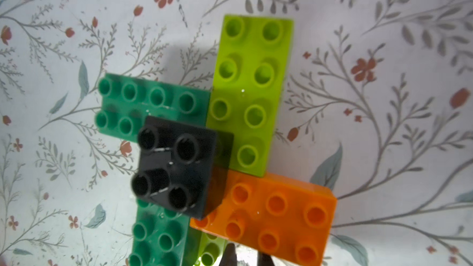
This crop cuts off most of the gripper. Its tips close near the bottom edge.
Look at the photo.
Euclidean distance, fingertips → the lime brick @ [254, 39]? I need it in cm.
Answer: I estimate 9.7 centimeters.
